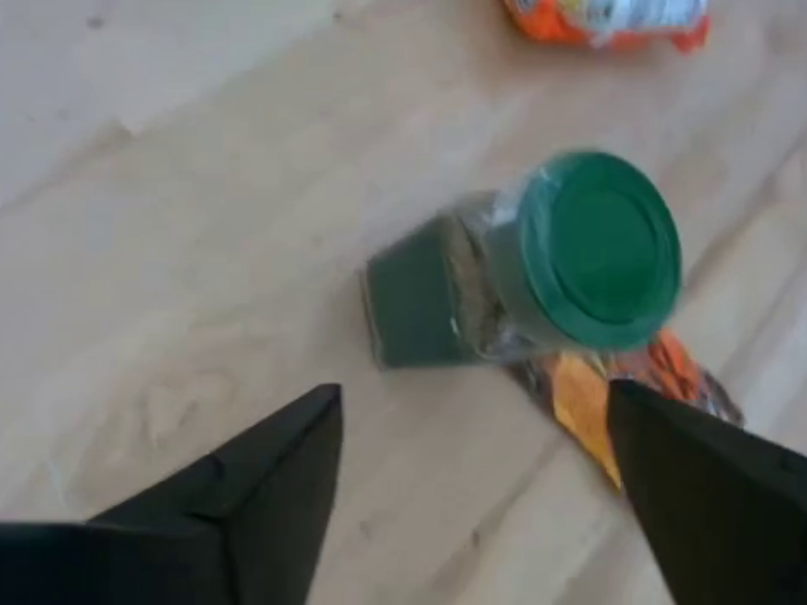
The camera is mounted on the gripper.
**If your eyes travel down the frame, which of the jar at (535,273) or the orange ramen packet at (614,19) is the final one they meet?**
The jar.

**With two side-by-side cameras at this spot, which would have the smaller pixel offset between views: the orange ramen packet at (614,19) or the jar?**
The orange ramen packet.

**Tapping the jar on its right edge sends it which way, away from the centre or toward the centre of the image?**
Toward the centre.

